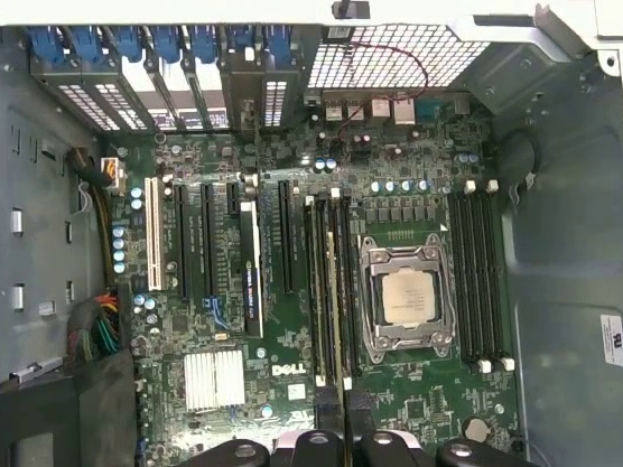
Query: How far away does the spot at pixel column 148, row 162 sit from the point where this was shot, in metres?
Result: 0.354 m
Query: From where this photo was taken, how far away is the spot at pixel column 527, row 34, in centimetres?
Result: 25.3 cm
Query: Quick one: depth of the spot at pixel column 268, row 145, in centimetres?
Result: 36.7 cm
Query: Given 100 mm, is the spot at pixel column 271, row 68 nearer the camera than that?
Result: no
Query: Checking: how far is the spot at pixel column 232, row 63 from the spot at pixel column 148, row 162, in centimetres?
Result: 13.6 cm
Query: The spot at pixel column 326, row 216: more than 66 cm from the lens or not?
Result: no
